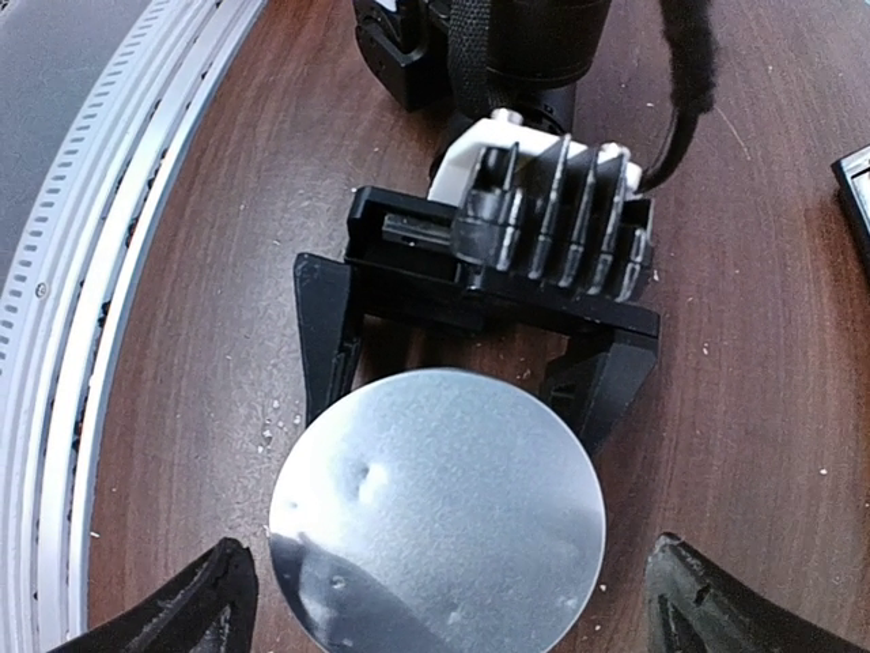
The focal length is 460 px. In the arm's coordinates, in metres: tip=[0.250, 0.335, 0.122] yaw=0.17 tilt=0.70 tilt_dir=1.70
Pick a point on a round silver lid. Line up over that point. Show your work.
Round silver lid: at (437, 517)
Spot straight below the gripper: (448, 563)
Offset right in the picture ≈ -0.003 m
Offset up in the picture ≈ 0.012 m
Picture right, in the arm's axes = (cos(yaw), sin(yaw)) = (cos(0.17), sin(0.17)) = (0.986, 0.169)
Picture up, in the arm's axes = (-sin(yaw), cos(yaw)) = (-0.169, 0.986)
Move = offset right × picture right + offset up × picture up = -0.003 × (0.986, 0.169) + 0.012 × (-0.169, 0.986) = (-0.005, 0.011) m
New position = tip + move = (0.250, 0.335) + (-0.005, 0.011) = (0.245, 0.346) m
Distance to move = √((-0.005)² + 0.011²) = 0.012 m
Lined up to begin with (within 0.02 m)? 0.012 < 0.02, so yes
